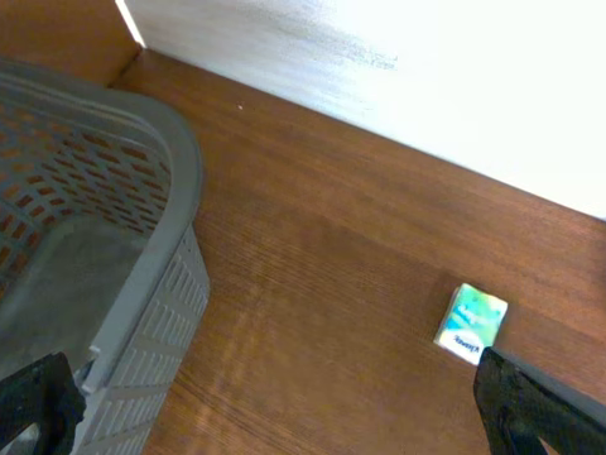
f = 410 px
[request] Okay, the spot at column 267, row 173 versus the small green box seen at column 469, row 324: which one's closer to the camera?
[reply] The small green box seen at column 469, row 324.
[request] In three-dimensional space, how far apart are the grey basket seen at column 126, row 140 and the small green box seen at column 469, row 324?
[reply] 396 millimetres.
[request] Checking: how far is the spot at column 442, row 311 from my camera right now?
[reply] 498 millimetres.
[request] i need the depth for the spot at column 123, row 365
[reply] 260 millimetres.
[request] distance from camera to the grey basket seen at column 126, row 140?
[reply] 286 millimetres.
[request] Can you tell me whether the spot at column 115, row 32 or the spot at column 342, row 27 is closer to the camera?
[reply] The spot at column 342, row 27.
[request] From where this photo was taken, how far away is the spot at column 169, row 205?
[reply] 230 millimetres.
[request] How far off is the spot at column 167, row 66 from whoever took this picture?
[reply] 655 millimetres.
